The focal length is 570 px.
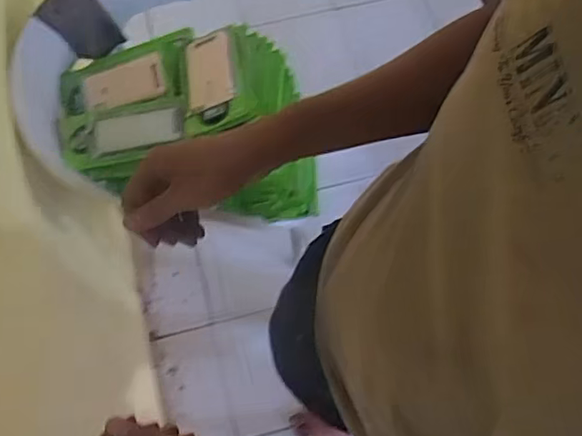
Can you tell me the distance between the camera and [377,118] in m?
0.482

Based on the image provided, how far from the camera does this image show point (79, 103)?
1.023m

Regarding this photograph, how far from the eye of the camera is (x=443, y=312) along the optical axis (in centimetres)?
36.7

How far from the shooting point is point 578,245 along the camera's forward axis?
0.265 m

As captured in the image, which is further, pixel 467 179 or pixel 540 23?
pixel 467 179

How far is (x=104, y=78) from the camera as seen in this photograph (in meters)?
0.990

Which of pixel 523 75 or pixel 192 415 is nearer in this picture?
pixel 523 75

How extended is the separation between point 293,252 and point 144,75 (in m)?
0.669

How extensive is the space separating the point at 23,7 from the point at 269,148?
780mm

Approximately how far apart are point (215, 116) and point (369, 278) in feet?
1.762

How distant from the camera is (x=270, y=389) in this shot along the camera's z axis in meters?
1.435

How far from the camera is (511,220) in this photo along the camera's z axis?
295mm

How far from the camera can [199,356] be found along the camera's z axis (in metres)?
1.442

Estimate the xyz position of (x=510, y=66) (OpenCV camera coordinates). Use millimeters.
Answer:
(107, -74, 280)

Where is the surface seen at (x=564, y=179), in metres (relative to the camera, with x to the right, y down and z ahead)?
(0.127, -0.018, 0.265)

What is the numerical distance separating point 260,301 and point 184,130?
0.683 m

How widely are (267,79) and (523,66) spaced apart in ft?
2.398

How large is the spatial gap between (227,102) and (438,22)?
1.247m

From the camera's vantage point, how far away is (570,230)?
0.875 feet

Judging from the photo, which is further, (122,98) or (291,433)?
(291,433)

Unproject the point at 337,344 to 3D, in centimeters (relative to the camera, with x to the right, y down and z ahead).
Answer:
(4.1, 11.3, 51.2)

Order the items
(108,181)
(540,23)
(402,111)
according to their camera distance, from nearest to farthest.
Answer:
1. (540,23)
2. (402,111)
3. (108,181)

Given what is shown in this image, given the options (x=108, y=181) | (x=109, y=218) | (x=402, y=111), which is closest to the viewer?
(x=402, y=111)
